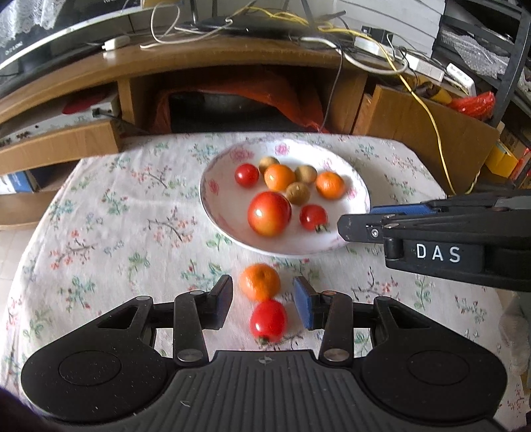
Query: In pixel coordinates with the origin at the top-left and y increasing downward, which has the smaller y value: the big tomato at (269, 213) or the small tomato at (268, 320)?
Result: the big tomato
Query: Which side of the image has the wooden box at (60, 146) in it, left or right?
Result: left
